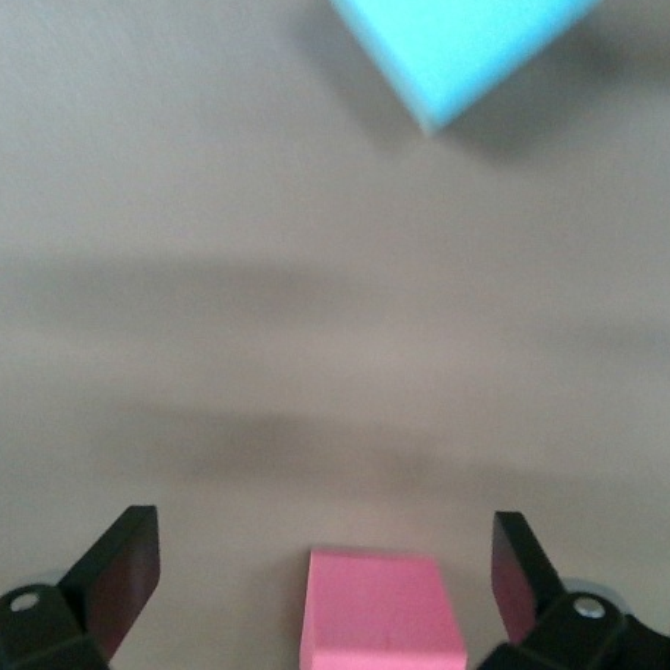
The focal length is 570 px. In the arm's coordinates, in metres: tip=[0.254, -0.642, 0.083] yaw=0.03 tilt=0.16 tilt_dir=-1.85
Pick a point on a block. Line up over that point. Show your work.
Block: at (378, 612)
Spot straight below the gripper: (348, 416)
Offset right in the image ≈ 0.013 m
Offset up in the image ≈ -0.071 m
Image right, in the arm's axes = (cos(yaw), sin(yaw)) = (cos(0.03), sin(0.03)) = (1.000, 0.030)
Image up, in the arm's axes = (-sin(yaw), cos(yaw)) = (-0.030, 1.000)
Move = offset right · image right + offset up · image up = 0.013 · (1.000, 0.030) + (-0.071) · (-0.030, 1.000) = (0.015, -0.071) m
Target = tip + move = (0.254, -0.642) + (0.015, -0.071) = (0.269, -0.713) m
Length of the move = √(0.015² + (-0.071)²) = 0.073 m
Lined up to begin with (within 0.02 m)? 0.073 ≥ 0.02, so no
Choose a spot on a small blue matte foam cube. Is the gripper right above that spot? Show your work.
Small blue matte foam cube: at (447, 31)
Spot straight below the gripper: (348, 416)
Offset right in the image ≈ 0.035 m
Offset up in the image ≈ 0.140 m
Image right, in the arm's axes = (cos(yaw), sin(yaw)) = (cos(0.03), sin(0.03)) = (1.000, 0.030)
Image up, in the arm's axes = (-sin(yaw), cos(yaw)) = (-0.030, 1.000)
Move = offset right · image right + offset up · image up = 0.035 · (1.000, 0.030) + 0.140 · (-0.030, 1.000) = (0.031, 0.141) m
Target = tip + move = (0.254, -0.642) + (0.031, 0.141) = (0.285, -0.501) m
Length of the move = √(0.031² + 0.141²) = 0.144 m
Lined up (within 0.02 m)? 0.144 ≥ 0.02, so no
